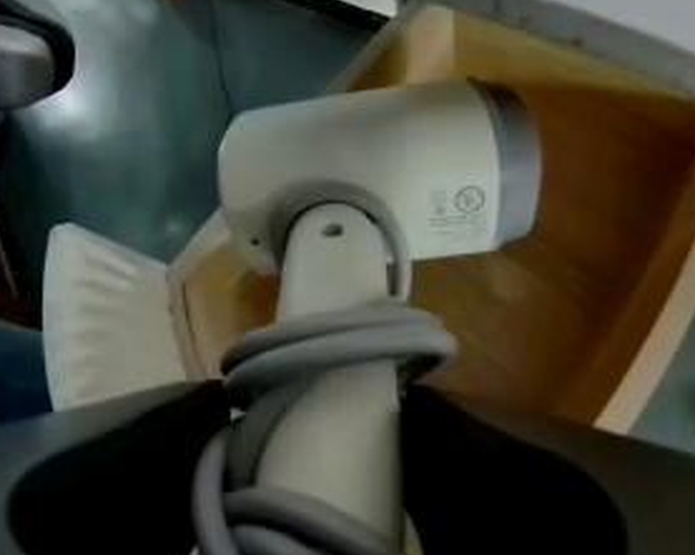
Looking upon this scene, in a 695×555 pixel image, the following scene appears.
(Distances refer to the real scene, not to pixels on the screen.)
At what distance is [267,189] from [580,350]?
0.230m

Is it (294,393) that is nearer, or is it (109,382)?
(294,393)

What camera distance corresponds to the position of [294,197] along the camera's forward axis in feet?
0.393

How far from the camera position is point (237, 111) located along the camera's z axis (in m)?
1.146

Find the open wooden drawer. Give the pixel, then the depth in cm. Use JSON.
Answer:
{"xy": [608, 242], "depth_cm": 25.0}

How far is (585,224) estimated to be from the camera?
0.256 metres

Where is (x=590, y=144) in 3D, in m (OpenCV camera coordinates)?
(0.192, -0.096, 0.257)

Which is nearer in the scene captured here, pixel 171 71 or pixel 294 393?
pixel 294 393

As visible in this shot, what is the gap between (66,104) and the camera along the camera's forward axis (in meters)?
1.419

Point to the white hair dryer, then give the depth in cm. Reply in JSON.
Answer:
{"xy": [362, 184], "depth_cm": 11.8}

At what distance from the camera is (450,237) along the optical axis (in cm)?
12.9

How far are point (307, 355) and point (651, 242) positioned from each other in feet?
0.825

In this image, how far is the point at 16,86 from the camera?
0.085 m

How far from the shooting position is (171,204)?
1.119 m

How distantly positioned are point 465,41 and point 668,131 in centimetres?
16.6

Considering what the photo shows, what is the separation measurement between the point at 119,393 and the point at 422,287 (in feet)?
0.676

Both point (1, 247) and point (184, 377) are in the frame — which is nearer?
point (184, 377)

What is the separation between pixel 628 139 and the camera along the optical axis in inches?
9.29

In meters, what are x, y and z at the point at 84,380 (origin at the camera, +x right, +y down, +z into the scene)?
(-0.103, 0.045, 0.133)
